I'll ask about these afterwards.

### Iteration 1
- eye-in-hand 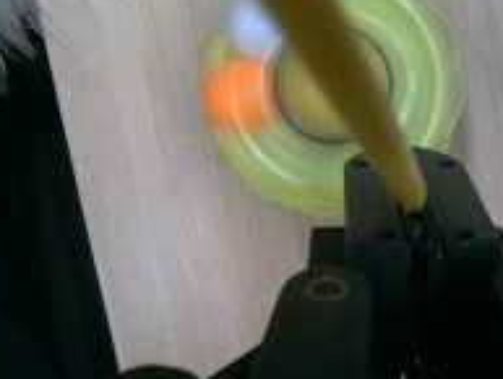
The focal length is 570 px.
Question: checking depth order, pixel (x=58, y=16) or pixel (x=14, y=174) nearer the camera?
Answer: Pixel (x=58, y=16), by the look of it.

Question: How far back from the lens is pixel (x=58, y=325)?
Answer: Roughly 0.305 meters from the viewpoint.

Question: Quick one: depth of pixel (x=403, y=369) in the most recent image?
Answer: It's roughly 0.082 meters from the lens.


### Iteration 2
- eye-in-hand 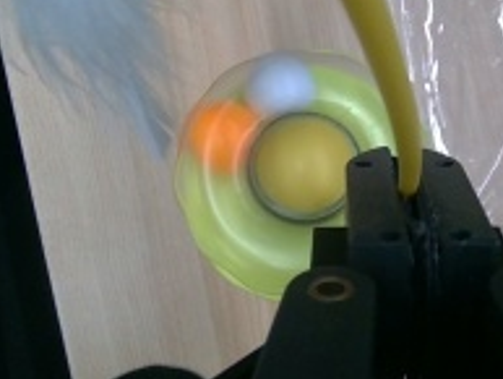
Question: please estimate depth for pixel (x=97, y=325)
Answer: Depth: 0.351 meters.


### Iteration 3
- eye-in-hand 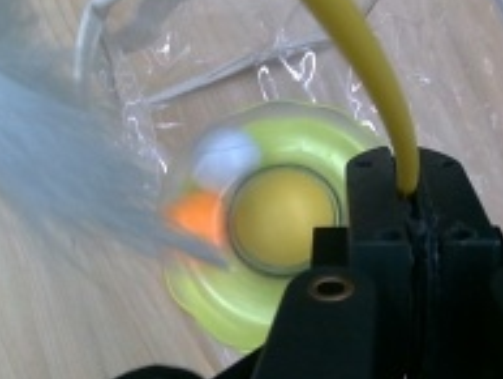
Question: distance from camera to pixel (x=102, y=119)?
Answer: Estimated at 0.433 meters.

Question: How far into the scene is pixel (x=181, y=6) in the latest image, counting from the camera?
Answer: 0.450 meters or so.

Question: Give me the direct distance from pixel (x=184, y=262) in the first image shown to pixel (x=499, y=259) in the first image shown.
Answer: 0.178 meters or so.

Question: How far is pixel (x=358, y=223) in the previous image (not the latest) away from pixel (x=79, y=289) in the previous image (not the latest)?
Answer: Somewhere around 0.289 meters.

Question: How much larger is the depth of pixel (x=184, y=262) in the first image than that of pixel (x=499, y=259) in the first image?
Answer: 0.166 meters, approximately.

